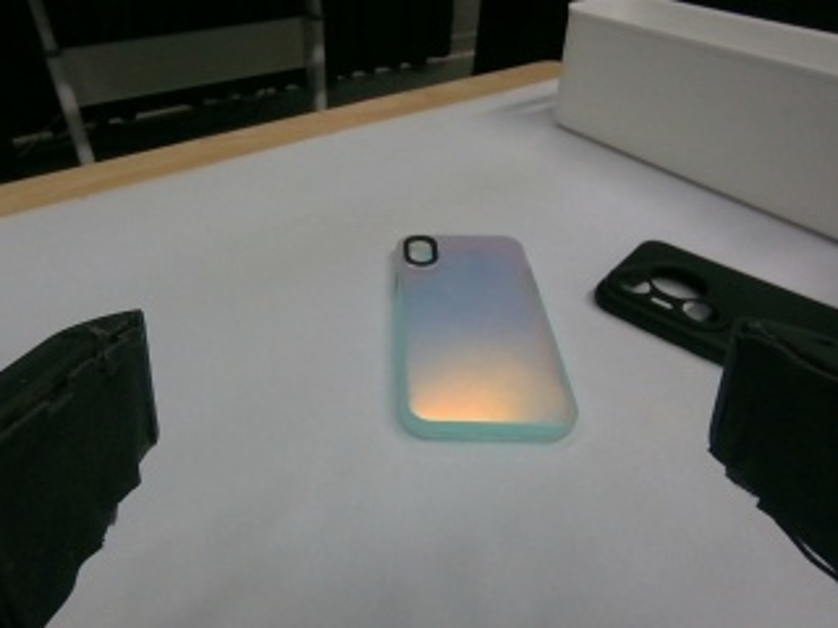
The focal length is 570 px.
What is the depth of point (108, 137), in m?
1.960
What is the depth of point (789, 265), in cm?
34.0
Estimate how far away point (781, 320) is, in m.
0.284
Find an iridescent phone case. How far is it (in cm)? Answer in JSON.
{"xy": [485, 391], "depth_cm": 24.3}
